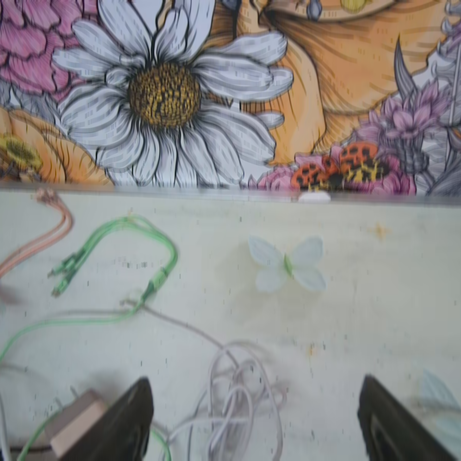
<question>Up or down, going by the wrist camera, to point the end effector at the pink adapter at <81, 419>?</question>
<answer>down</answer>
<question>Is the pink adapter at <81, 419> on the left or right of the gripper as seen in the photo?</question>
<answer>left</answer>
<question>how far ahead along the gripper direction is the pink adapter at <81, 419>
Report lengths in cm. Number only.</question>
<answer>7.5</answer>
